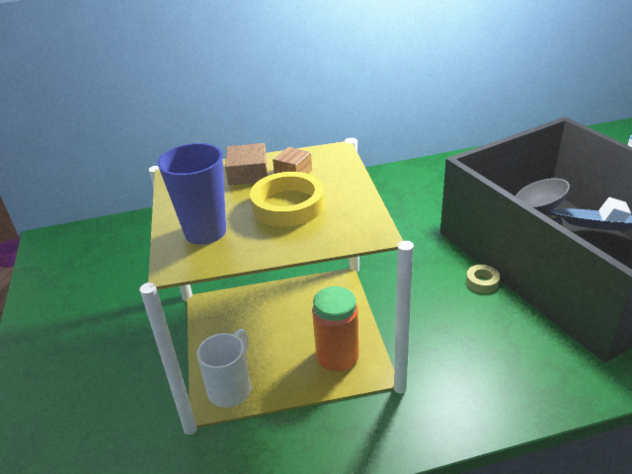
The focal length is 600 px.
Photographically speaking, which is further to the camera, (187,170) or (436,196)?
(436,196)

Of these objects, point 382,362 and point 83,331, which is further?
point 83,331

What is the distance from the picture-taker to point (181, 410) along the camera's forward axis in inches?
32.14

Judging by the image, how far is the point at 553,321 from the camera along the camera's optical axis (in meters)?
0.980

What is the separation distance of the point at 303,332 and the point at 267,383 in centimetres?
11.8

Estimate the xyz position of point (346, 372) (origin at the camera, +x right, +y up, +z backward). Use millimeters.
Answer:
(46, -208, -916)

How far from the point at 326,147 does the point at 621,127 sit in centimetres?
94.8

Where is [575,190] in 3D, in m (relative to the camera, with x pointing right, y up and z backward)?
(0.532, 0.096, -1.225)

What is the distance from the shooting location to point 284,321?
3.326 ft

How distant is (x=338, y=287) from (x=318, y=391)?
6.20 inches

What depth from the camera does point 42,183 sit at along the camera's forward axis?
1.242 metres

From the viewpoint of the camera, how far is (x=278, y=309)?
1.038 meters

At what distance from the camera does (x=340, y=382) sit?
0.901 metres

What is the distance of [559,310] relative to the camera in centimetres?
95.9

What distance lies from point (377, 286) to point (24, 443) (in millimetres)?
610

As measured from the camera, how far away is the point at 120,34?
111.6cm

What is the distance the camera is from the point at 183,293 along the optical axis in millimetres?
1068

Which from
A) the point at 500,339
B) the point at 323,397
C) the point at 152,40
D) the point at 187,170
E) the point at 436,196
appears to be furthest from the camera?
the point at 436,196

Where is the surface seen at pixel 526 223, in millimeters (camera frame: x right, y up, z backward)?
(339, 21, -960)

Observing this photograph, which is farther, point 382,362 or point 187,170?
point 382,362

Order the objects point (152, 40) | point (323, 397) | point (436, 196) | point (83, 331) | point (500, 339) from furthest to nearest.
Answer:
point (436, 196) > point (152, 40) > point (83, 331) > point (500, 339) > point (323, 397)

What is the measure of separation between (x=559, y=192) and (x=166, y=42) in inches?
31.17

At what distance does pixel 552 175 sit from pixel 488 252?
0.308m
